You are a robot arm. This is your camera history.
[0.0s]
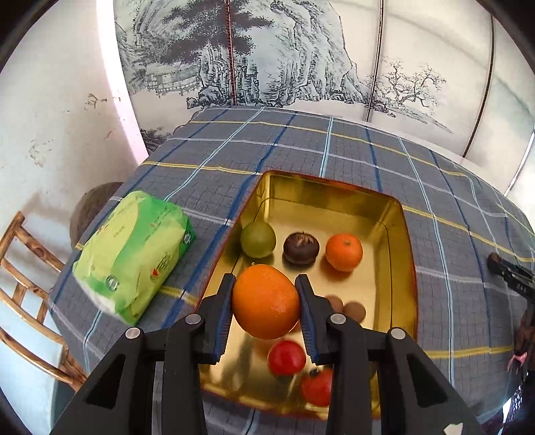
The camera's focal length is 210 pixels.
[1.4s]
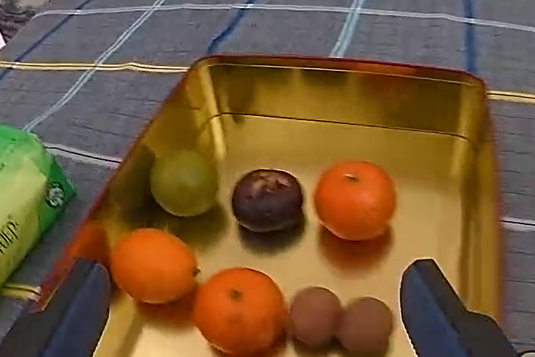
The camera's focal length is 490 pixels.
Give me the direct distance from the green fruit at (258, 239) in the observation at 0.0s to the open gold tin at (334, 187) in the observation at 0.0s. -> I'd say 115 millimetres.
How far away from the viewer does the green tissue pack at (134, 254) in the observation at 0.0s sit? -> Depth: 164 millimetres.
